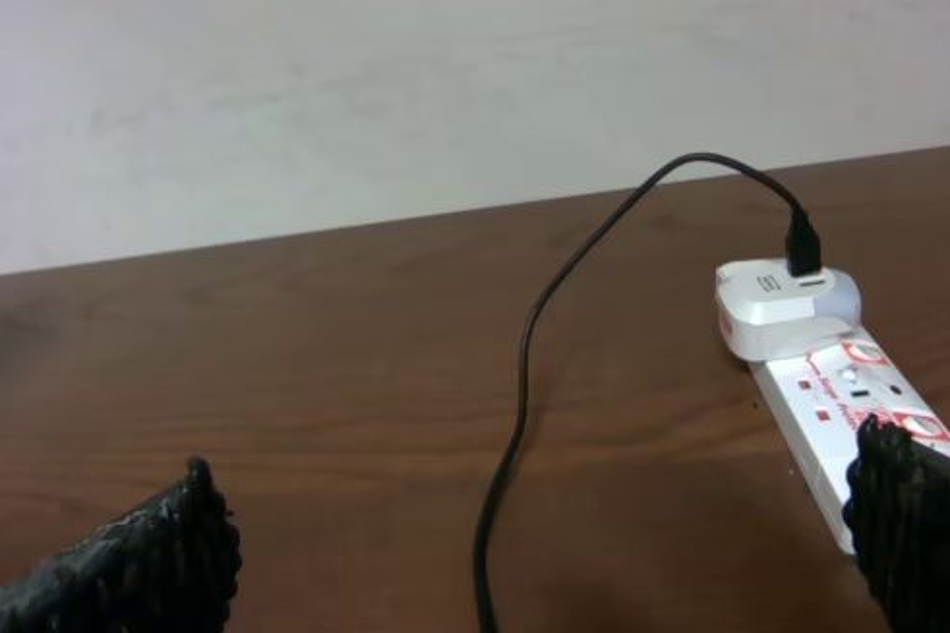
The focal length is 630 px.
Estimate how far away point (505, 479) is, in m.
0.327
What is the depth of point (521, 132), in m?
0.588
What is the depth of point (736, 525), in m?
0.281
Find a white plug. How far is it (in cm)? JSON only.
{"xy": [784, 314], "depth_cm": 32.1}
